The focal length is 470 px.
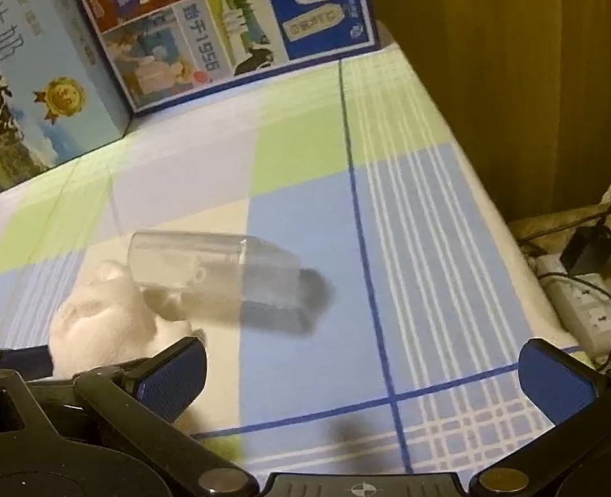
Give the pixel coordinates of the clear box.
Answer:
[217, 278]

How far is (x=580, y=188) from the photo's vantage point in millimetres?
748

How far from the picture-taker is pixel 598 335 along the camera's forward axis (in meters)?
0.46

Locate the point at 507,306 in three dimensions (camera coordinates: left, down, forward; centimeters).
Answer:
(-10.1, 3.0, 22.4)

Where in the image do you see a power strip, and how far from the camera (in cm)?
(588, 310), 48.6 cm

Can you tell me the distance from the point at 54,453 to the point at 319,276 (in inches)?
8.66

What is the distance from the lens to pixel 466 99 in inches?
23.83

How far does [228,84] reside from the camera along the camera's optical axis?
47.4 centimetres

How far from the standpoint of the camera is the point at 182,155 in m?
0.41

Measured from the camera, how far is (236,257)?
22.4 cm

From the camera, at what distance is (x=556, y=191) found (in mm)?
746

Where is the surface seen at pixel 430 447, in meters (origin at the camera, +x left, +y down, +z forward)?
(-0.053, 0.087, 0.191)

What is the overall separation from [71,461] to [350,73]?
0.42 metres

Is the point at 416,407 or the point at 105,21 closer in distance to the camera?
the point at 416,407

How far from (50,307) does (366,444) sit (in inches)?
10.26

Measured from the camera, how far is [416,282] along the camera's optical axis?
0.825ft

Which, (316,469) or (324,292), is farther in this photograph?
(324,292)

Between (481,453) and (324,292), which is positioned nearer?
(481,453)

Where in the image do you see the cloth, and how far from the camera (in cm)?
[109, 323], 23.5 cm

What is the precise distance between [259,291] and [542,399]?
0.502 feet
